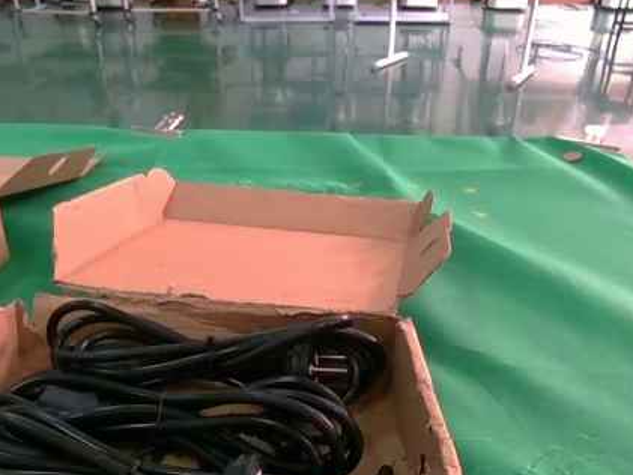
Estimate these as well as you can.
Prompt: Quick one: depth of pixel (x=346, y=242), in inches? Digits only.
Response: 20

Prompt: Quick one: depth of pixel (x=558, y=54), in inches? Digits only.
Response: 145

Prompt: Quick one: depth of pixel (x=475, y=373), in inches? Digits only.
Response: 14

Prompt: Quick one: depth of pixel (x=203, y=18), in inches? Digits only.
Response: 190

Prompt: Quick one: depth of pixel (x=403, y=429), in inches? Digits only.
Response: 12

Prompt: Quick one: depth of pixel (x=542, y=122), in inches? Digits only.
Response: 108

